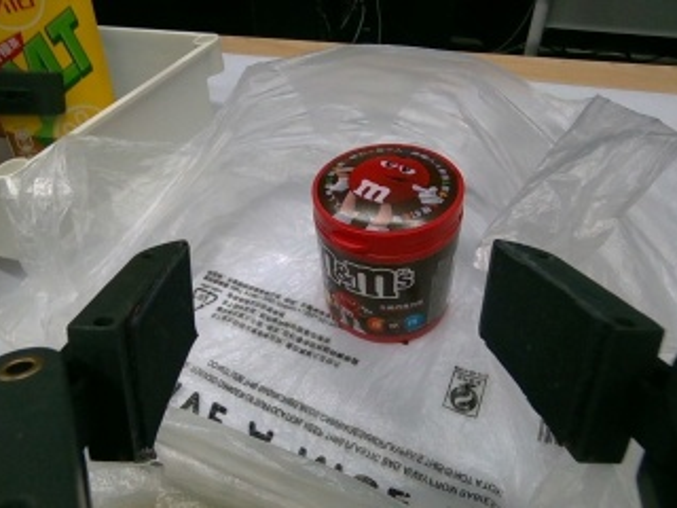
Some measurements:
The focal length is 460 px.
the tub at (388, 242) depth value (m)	0.180
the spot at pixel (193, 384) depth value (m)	0.217
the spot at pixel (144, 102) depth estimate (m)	0.284
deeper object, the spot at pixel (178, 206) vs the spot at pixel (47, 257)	spot at pixel (178, 206)
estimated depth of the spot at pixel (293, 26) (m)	1.525
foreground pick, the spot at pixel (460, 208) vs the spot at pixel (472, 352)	spot at pixel (460, 208)
